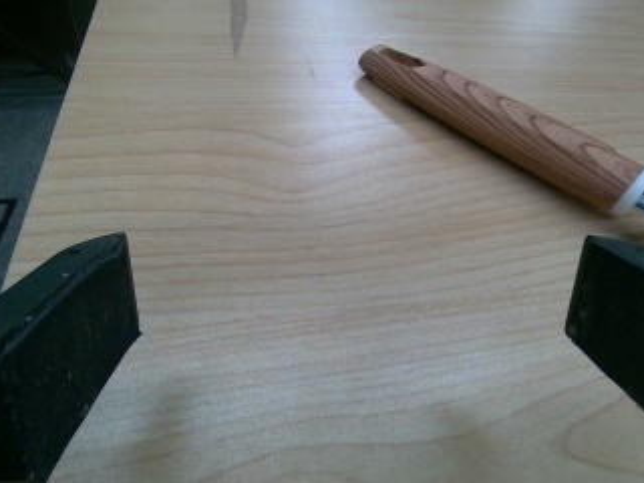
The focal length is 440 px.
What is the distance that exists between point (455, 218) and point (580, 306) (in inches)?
3.03

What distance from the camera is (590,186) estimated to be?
15.2cm

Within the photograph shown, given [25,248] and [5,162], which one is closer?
[25,248]

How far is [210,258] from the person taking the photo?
5.35 inches

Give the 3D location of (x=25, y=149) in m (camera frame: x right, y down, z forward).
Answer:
(-0.785, -0.242, 1.119)

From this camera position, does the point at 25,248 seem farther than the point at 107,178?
No

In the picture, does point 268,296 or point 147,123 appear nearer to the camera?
point 268,296

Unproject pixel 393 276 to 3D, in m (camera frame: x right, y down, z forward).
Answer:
(0.022, 0.011, 0.138)

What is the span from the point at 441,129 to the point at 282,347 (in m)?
0.117

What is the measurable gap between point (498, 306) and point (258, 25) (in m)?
0.183

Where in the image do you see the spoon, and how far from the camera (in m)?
(508, 131), 0.165 m

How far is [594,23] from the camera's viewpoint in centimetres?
26.1

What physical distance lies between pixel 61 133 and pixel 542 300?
0.181 meters

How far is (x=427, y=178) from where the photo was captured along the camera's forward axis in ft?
0.546

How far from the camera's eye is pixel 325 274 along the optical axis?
13.6 centimetres

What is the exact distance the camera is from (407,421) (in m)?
0.112

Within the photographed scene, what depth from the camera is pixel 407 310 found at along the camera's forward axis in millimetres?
131

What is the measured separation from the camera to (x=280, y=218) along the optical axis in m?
0.148
